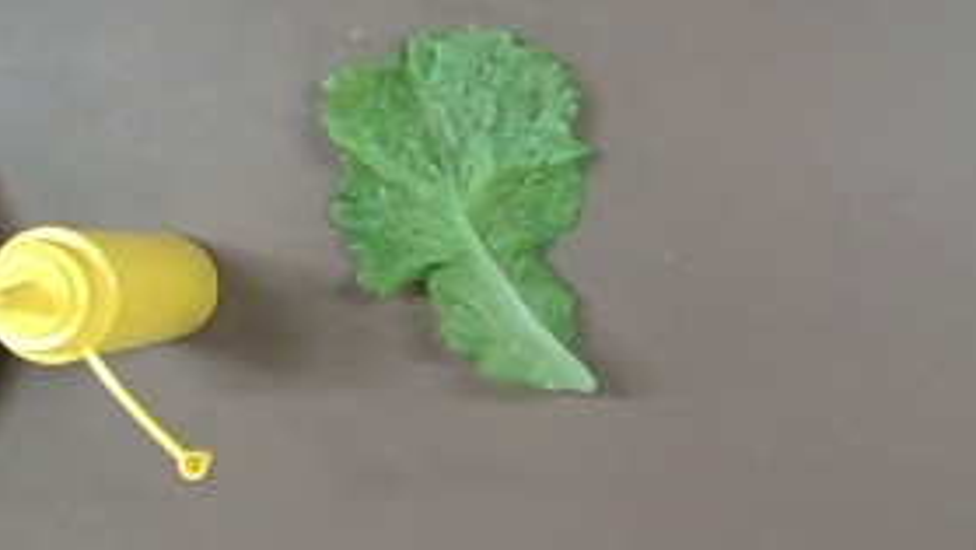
Which would a vertical shutter slit moving right-to-left across the frame expose last, the lettuce leaf at 456,201 or the yellow squeeze bottle at 103,292?
the yellow squeeze bottle
Suppose a straight sweep across the picture passes the yellow squeeze bottle at 103,292 and then the lettuce leaf at 456,201. Does it end on the left or right side?
right
